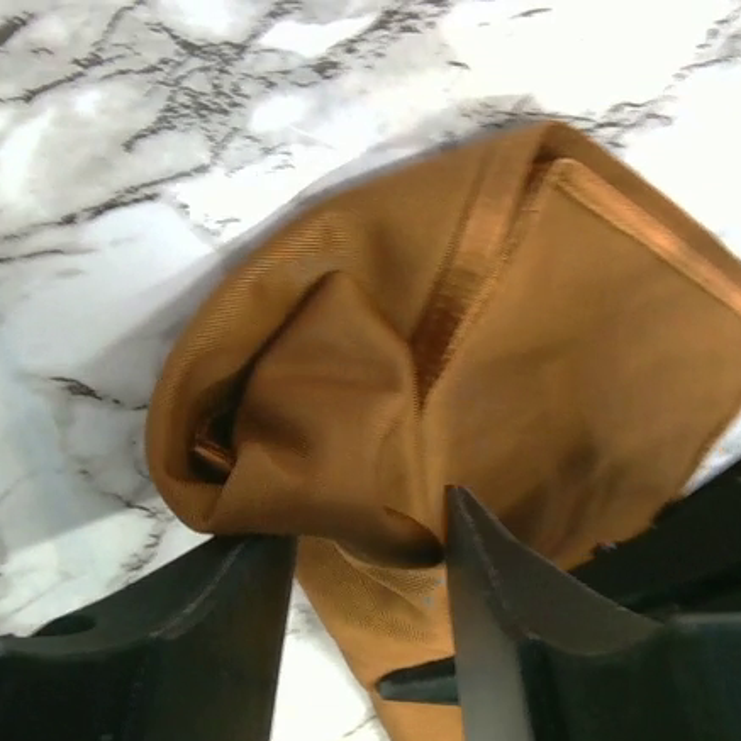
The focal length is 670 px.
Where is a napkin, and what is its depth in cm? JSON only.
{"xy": [563, 339], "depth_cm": 18.6}
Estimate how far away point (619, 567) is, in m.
0.190
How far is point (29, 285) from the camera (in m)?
0.114
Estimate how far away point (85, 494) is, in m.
0.141
